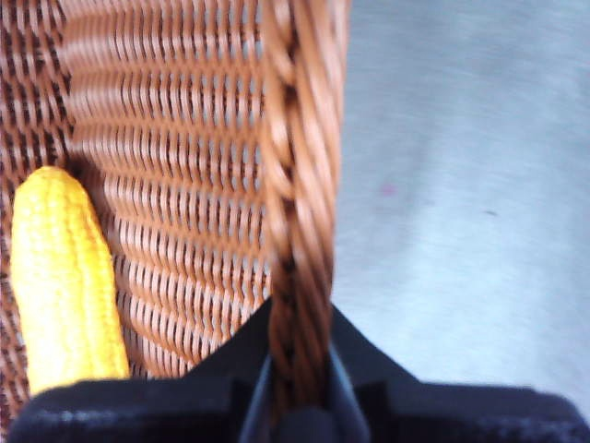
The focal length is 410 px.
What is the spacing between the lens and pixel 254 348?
3.59 inches

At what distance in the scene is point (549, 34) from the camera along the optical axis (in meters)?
0.361

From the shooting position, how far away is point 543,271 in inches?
14.47

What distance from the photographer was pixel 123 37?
0.648 feet

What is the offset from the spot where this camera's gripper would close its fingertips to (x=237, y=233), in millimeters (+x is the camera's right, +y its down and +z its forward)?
(-28, -20, 46)

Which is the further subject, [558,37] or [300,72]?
[558,37]

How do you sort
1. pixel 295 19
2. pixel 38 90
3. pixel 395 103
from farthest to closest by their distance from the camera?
1. pixel 395 103
2. pixel 38 90
3. pixel 295 19

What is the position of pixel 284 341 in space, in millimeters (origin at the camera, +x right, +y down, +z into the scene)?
(-4, 27, 93)

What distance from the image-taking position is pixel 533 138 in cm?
36.3

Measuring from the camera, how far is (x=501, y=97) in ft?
1.183

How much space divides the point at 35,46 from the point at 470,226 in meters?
0.336

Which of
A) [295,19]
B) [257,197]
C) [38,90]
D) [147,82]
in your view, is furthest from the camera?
[38,90]

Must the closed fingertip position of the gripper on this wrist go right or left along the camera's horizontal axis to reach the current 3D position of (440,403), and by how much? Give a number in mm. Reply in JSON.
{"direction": "right", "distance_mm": 18}

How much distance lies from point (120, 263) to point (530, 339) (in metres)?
0.343

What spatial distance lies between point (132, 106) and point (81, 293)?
93 millimetres

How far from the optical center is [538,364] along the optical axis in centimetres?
37.0

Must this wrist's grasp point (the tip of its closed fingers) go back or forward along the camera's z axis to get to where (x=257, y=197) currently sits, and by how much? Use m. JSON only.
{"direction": "forward", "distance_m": 0.038}

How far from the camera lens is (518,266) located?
0.366m

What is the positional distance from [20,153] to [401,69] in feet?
0.937

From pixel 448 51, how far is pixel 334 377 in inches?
13.62

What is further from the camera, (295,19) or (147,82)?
(147,82)

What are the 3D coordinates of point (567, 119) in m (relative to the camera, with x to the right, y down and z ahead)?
(0.231, -0.088, 0.364)

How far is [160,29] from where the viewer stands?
0.613 ft

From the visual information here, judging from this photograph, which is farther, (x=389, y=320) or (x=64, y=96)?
(x=389, y=320)

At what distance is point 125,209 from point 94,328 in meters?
0.059

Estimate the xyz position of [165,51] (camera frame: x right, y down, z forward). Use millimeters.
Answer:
(-61, -76, 187)

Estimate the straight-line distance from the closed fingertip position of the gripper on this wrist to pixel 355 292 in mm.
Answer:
234
